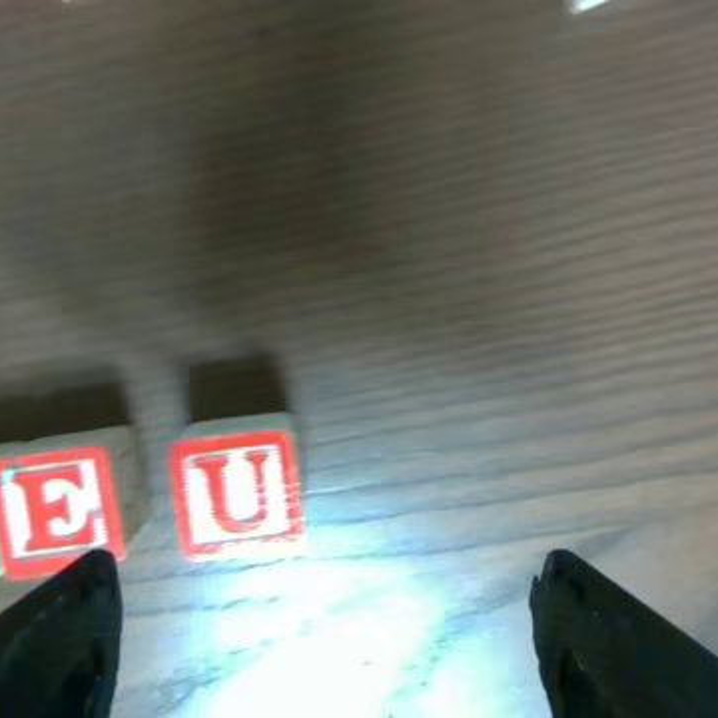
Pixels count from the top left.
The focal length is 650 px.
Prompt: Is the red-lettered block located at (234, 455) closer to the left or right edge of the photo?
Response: left

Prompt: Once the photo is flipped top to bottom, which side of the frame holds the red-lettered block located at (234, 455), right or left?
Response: left

